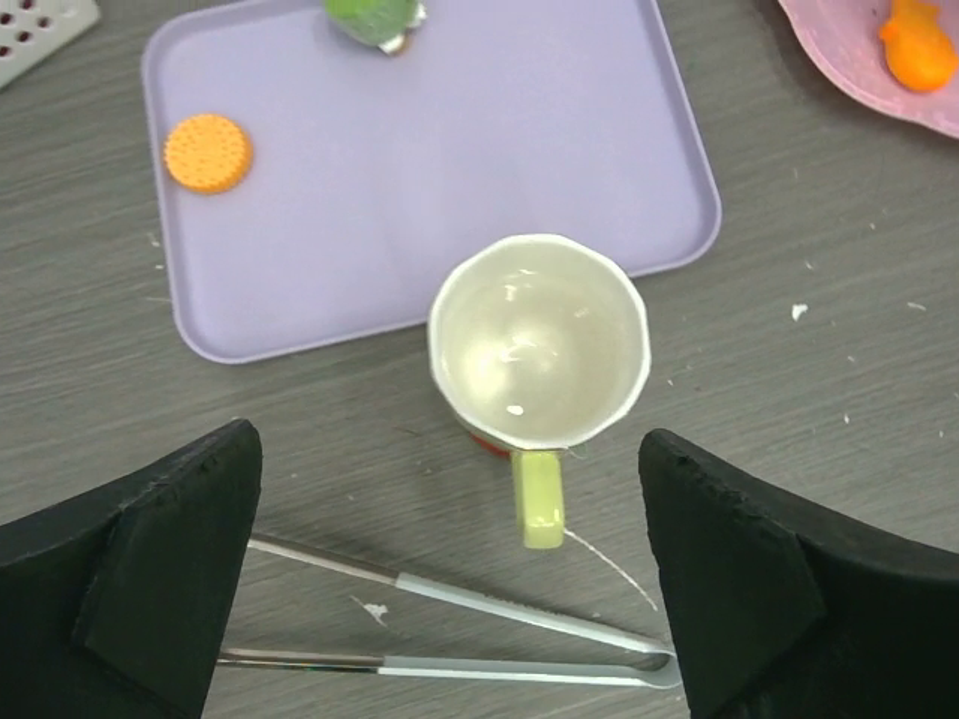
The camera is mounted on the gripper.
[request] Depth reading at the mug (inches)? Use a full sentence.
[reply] The distance from the camera to the mug comes out to 13.3 inches.
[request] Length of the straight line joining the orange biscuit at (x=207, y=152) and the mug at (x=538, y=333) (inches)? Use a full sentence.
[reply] The orange biscuit and the mug are 8.5 inches apart.
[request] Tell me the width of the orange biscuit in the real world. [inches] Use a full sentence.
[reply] Side to side, the width of the orange biscuit is about 2.0 inches.
